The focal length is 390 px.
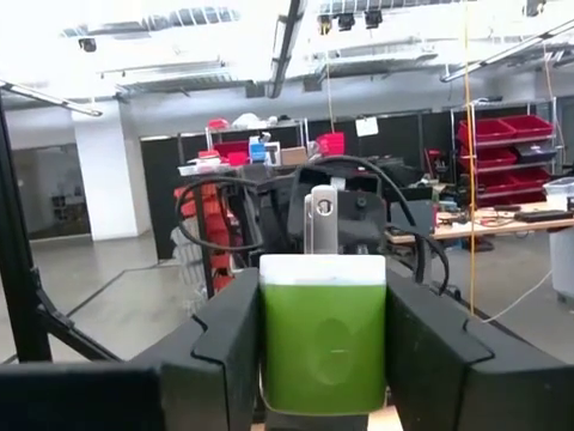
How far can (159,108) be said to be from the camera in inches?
213.85

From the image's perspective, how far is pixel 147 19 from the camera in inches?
141.47

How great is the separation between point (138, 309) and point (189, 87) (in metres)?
3.18

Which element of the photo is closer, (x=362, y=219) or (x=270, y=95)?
(x=362, y=219)

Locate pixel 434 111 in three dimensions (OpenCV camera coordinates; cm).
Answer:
(190.7, -133.9, 500.7)

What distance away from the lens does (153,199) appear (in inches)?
189.14

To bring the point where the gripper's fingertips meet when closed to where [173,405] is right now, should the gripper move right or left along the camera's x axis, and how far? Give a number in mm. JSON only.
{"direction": "left", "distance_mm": 19}

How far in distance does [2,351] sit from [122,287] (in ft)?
4.46

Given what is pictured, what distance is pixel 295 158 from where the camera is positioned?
226.2 cm

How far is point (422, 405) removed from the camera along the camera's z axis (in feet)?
0.24

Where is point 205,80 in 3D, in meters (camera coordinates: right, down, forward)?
(-1.106, -1.812, 5.144)

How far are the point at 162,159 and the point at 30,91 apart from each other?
1659 millimetres

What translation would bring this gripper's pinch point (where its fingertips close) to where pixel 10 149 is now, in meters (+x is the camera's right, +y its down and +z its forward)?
(-0.423, -0.119, 0.452)

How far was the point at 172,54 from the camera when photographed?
4398 millimetres

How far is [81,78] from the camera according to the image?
476.3 cm

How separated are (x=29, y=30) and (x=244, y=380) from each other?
4.66 metres

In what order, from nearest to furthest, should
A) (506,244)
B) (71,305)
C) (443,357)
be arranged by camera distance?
(443,357), (71,305), (506,244)

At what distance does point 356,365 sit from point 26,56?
5.16 m

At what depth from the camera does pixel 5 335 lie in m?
3.07

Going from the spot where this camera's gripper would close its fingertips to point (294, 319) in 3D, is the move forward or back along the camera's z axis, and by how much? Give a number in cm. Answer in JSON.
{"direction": "back", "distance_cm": 2.3}

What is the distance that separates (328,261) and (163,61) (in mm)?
4986

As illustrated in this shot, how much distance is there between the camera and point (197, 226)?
2.67m

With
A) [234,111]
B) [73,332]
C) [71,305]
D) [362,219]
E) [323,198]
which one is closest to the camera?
[323,198]

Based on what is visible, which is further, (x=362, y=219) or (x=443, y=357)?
(x=362, y=219)

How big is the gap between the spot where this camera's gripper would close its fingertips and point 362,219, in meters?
0.14

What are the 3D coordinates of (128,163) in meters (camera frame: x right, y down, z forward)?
(-2.302, -0.756, 5.509)

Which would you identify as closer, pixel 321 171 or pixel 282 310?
pixel 282 310
